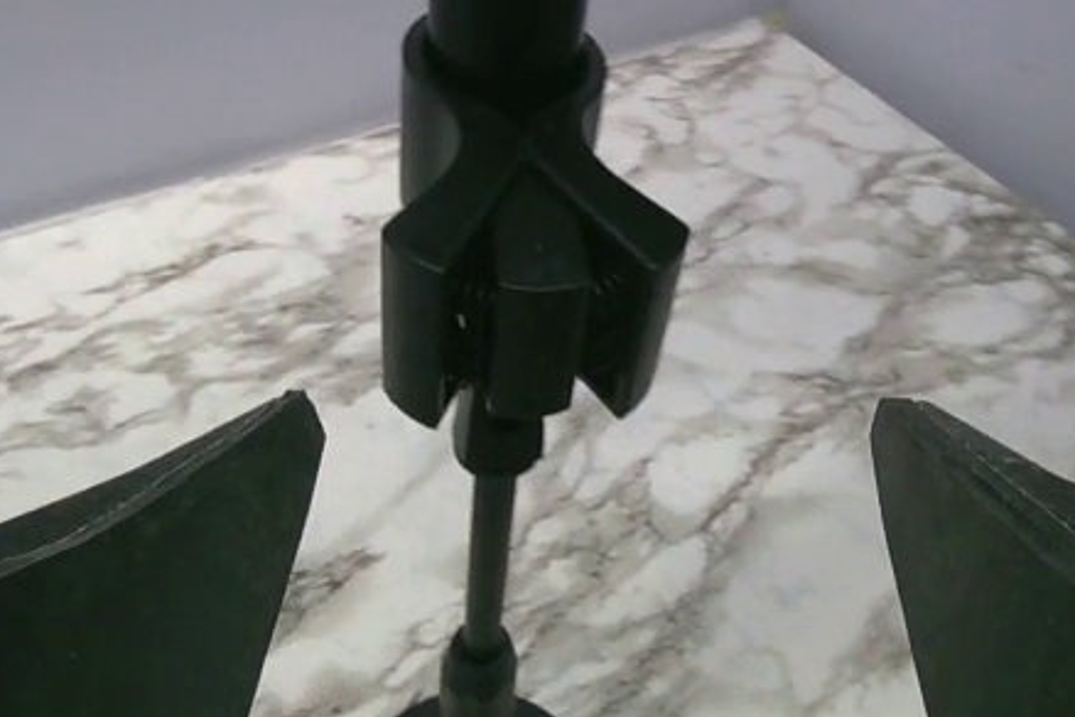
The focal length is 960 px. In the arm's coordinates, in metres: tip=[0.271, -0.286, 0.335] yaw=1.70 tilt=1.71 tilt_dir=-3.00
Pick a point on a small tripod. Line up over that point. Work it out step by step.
Small tripod: at (528, 281)
Going straight down, the gripper lands: below the image
Error right in the image ~ -0.013 m
Error up in the image ~ 0.018 m
Image right, in the arm's axes = (cos(yaw), sin(yaw)) = (cos(1.70), sin(1.70)) = (-0.129, 0.992)
Image up, in the arm's axes = (-sin(yaw), cos(yaw)) = (-0.992, -0.129)
Move = error right * image right + error up * image up = -0.013 * (-0.129, 0.992) + 0.018 * (-0.992, -0.129) = (-0.016, -0.015) m
New position = tip + move = (0.271, -0.286) + (-0.016, -0.015) = (0.255, -0.301) m
Distance to move = sqrt((-0.016)**2 + (-0.015)**2) = 0.022 m
Lined up before moving (within 0.02 m)? 0.022 >= 0.02, so no
